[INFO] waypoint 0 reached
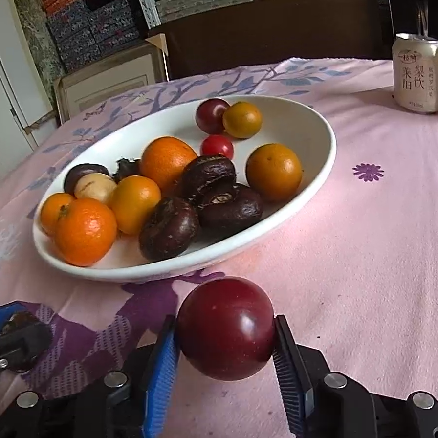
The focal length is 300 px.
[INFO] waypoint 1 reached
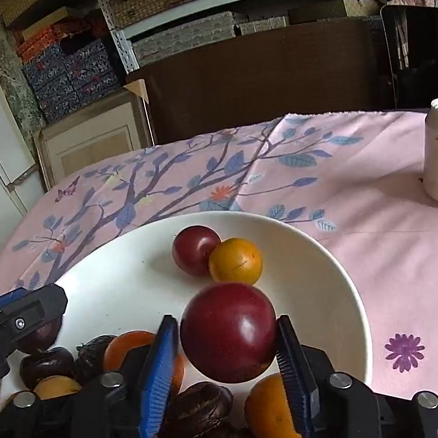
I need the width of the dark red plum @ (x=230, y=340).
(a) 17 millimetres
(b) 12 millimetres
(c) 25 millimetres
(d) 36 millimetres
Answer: (d) 36 millimetres
